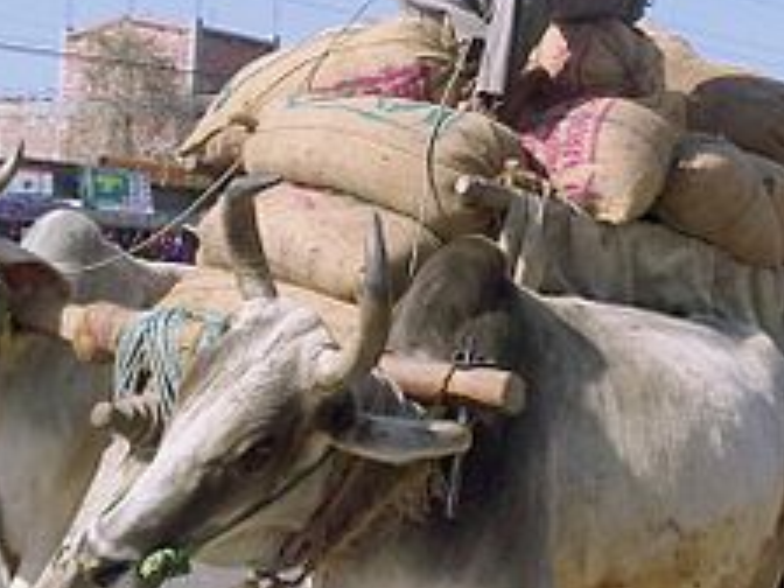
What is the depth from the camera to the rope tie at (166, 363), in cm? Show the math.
Edges: (184, 305), (120, 401)
Physical size across the view ≈ 25.1 cm
Size in the image = √((184 - 120)² + (401 - 305)²) = 115 px
Focal length ≈ 1840 px
Depth = focal length · physical size / size in the image = 1840 · 25.1 / 115 = 401.6 cm
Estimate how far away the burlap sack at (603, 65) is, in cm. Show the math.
Edges: (529, 58), (663, 61)
Physical size across the view ≈ 39.1 cm
Size in the image = √((663 - 529)² + (61 - 58)²) = 134 px
Depth = focal length · physical size / size in the image = 1840 · 39.1 / 134 = 536.9 cm
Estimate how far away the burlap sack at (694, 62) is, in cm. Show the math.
Edges: (637, 24), (746, 76)
Physical size across the view ≈ 41.2 cm
Size in the image = √((746 - 637)² + (76 - 24)²) = 121 px
Depth = focal length · physical size / size in the image = 1840 · 41.2 / 121 = 626.5 cm
